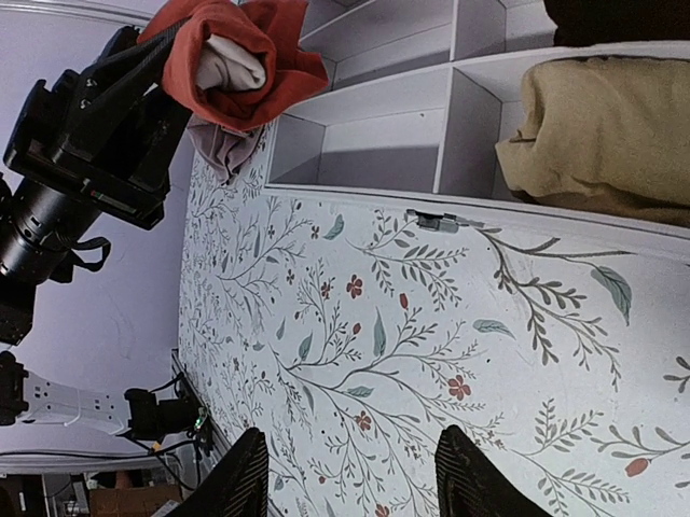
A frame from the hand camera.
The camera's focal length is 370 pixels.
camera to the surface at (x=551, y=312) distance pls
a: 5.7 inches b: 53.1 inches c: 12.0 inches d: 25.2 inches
a
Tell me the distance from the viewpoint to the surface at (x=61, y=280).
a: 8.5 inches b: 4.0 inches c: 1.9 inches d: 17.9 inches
a
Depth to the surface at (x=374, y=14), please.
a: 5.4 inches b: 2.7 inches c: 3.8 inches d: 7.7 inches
d
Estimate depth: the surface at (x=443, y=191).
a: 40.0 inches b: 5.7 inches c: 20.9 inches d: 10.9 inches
b
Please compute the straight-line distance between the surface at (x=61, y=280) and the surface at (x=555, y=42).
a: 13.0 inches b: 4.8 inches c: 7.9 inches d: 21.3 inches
a
